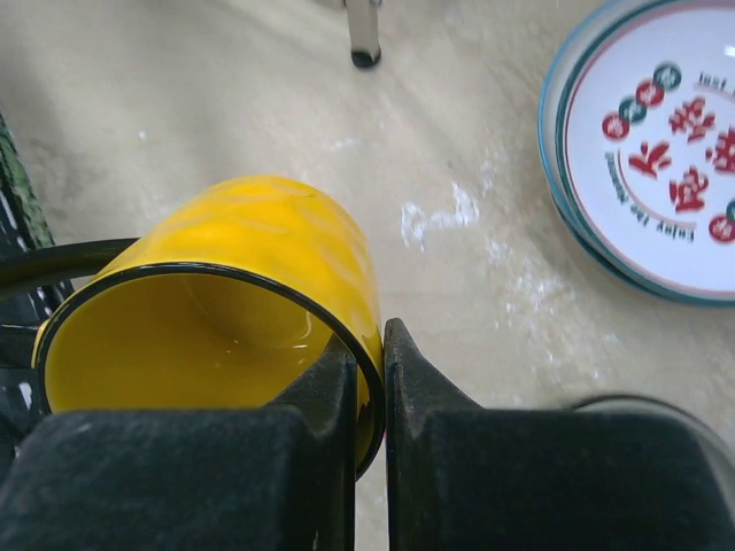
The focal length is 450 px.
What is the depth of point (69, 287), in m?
0.34
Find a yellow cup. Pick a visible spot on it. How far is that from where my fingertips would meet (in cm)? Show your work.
Where the fingertips would meet: at (371, 329), depth: about 15.0 cm
Yellow cup: at (221, 304), depth: about 17.0 cm
Ahead = object depth - fingertip depth = 17.0 - 15.0 = 2.0 cm
Right of the fingertips: about -5.7 cm
Down from the fingertips: about -0.7 cm
Distance = sqrt(ahead^2 + right^2 + down^2) = sqrt(2.0^2 + (-5.7)^2 + (-0.7)^2) = 6.1 cm
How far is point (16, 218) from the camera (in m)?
0.35
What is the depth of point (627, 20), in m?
0.28
